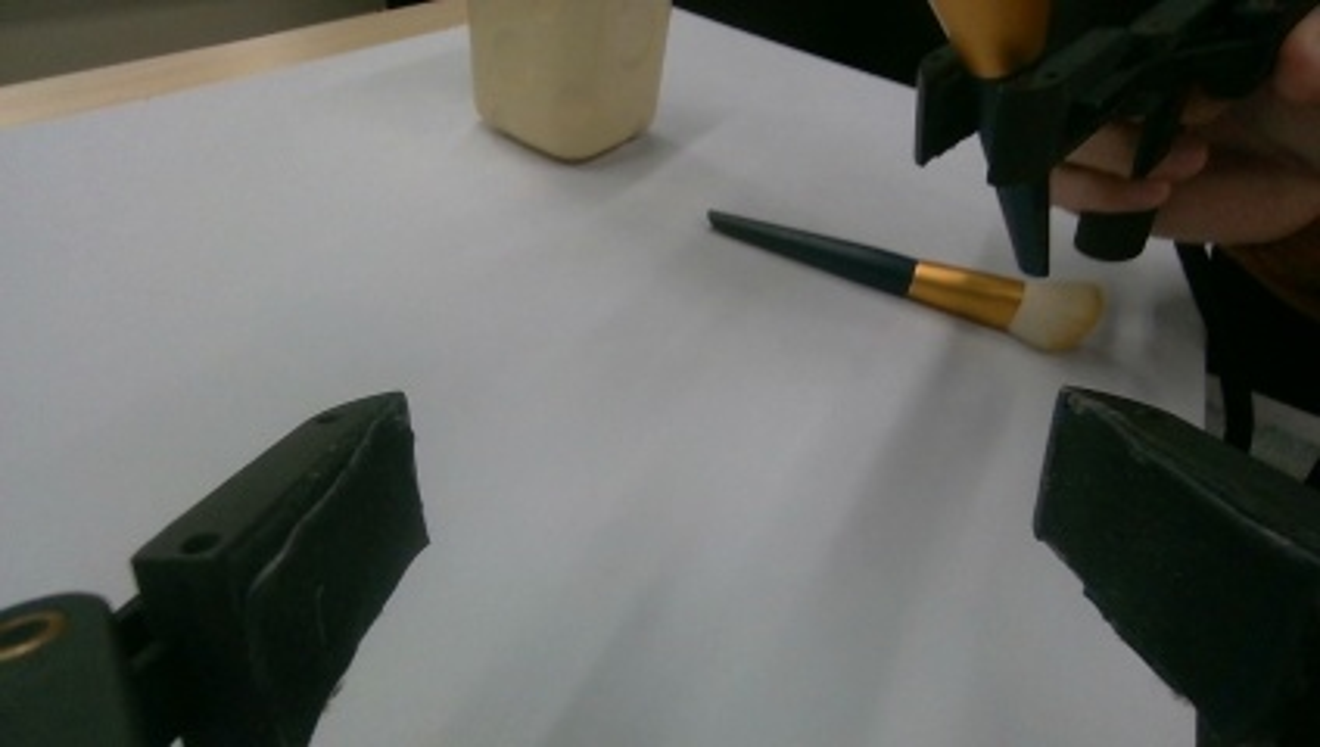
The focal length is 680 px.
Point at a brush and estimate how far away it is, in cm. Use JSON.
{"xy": [1038, 309], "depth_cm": 28.8}
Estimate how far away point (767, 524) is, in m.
0.209
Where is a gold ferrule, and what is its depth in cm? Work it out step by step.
Pixel: (979, 297)
Edge pixels: (913, 281), (1019, 307)
Span in pixels = √((1019 - 913)² + (307 - 281)²) = 109 px
Actual span ≈ 4.6 cm
Distance = focal length × actual span / span in pixels = 680 × 4.6 / 109 = 28.7 cm
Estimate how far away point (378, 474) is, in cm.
8.2
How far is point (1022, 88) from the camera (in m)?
0.142
